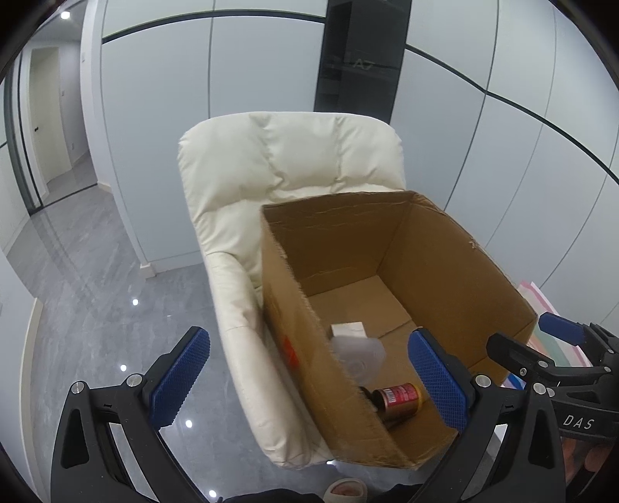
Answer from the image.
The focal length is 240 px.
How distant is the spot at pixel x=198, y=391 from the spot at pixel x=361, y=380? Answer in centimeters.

61.0 centimeters

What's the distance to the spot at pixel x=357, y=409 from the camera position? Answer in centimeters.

14.8 centimeters

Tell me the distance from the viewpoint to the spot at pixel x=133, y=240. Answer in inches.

31.9 inches

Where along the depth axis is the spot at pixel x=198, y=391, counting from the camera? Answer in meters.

0.651 meters

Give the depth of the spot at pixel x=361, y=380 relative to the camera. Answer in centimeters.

32.8 centimeters

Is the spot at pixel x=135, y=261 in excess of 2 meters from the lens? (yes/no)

no

